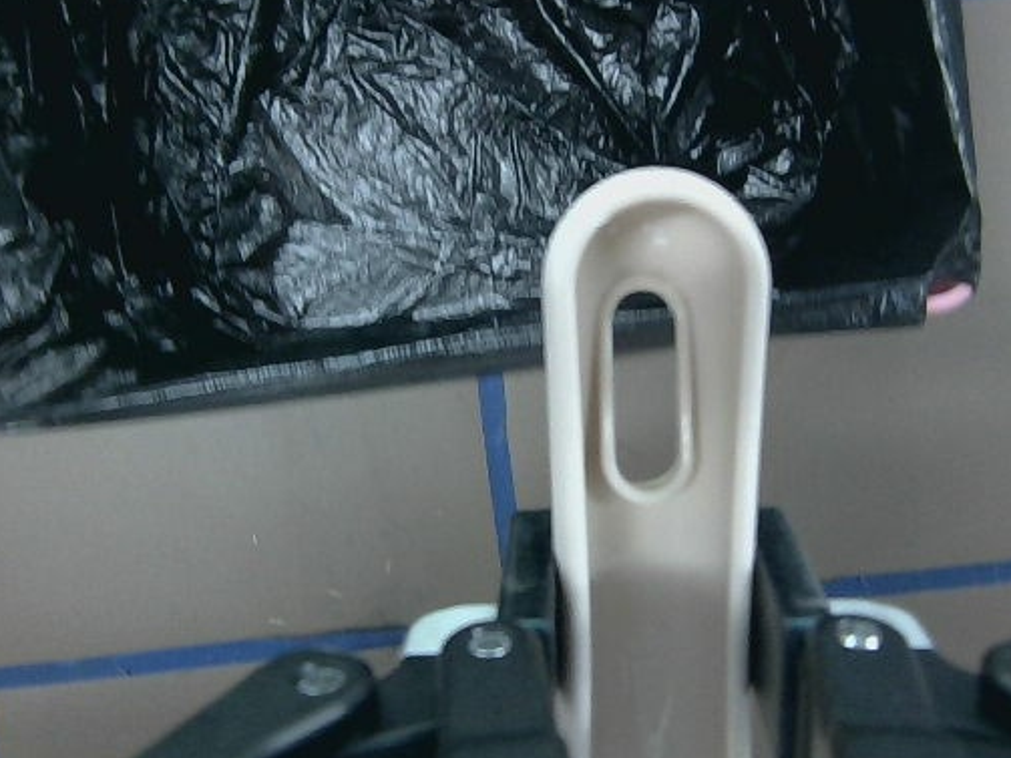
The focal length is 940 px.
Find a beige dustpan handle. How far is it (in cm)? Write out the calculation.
Pixel: (654, 555)
Opposite edges: (553, 488), (756, 488)
Span in the image = 756 − 553 = 203 px
Actual span ≈ 3.1 cm
Depth = focal length × actual span / span in the image = 940 × 3.1 / 203 = 14.4 cm
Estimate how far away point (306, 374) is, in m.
0.283
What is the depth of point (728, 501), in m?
0.145
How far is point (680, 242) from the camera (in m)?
0.137
